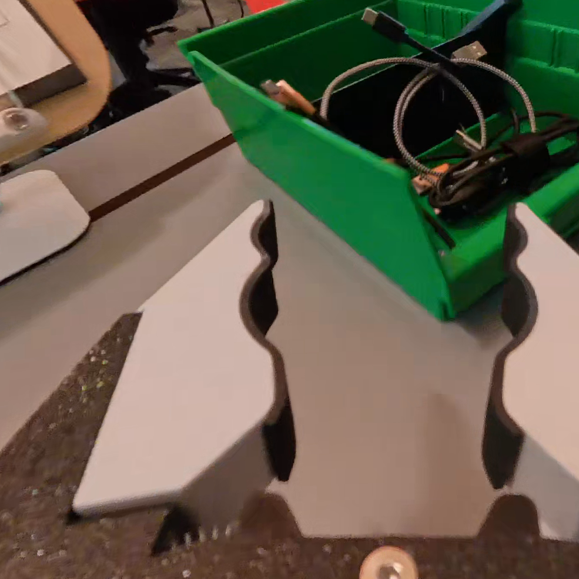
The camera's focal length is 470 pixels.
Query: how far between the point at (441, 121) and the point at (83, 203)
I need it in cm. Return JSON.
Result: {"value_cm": 30.9}
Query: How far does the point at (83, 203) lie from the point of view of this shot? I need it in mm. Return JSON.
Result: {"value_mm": 449}
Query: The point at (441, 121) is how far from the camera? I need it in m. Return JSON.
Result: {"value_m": 0.334}
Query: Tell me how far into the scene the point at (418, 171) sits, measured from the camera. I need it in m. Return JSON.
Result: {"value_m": 0.305}
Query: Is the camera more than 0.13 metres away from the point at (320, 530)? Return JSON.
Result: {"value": true}
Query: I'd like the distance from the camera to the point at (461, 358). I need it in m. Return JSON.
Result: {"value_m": 0.226}
